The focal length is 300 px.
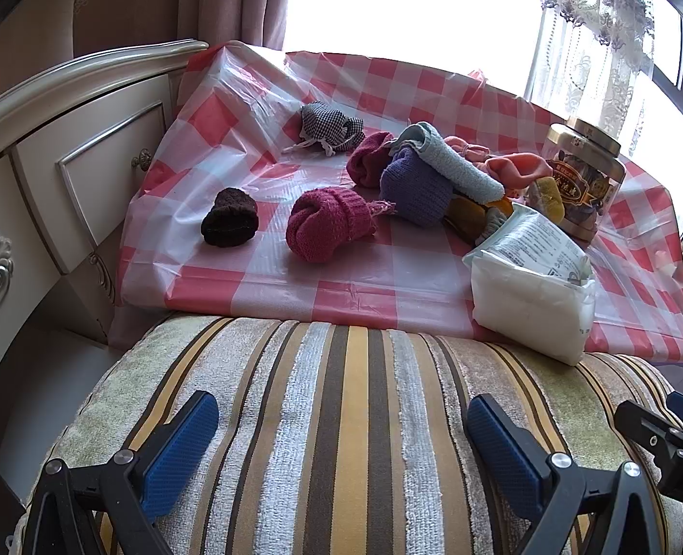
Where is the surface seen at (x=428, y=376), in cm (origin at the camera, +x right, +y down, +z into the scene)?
(3.9, 4.3, 12.4)

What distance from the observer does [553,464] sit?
0.176 feet

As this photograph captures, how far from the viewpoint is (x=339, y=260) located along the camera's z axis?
0.778 ft

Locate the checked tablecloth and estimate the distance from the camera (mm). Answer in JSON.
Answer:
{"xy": [261, 284], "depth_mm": 210}

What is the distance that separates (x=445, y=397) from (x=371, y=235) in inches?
7.04

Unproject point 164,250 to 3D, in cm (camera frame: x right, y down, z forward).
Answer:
(-14.3, -2.5, 21.2)

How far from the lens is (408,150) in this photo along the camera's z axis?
0.252 metres

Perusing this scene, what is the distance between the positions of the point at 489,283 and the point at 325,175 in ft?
0.829

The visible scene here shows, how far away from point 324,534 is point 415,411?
5.9 cm

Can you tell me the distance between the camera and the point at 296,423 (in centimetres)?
10.1

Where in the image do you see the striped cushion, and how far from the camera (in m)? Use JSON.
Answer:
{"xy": [348, 410], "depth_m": 0.106}

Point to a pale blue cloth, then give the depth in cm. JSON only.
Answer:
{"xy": [449, 161], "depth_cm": 23.1}

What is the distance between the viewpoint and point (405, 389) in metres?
0.116

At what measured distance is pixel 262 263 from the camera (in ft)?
0.748

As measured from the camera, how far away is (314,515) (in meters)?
0.068

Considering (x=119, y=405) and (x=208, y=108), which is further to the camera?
(x=208, y=108)

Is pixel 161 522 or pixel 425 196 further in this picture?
pixel 425 196

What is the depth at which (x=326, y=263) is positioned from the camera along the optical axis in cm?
23.2

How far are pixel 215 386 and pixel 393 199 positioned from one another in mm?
215

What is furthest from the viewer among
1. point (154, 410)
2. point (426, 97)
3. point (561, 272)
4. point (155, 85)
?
point (426, 97)
